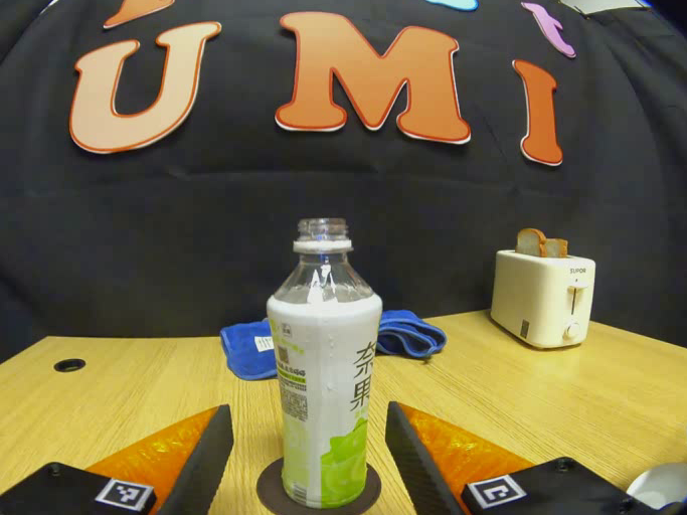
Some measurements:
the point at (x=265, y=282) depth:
50.0 centimetres.
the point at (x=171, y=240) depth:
44.4 centimetres.
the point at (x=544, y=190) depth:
59.0 centimetres.
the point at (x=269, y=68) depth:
42.5 centimetres.
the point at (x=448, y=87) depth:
49.3 centimetres.
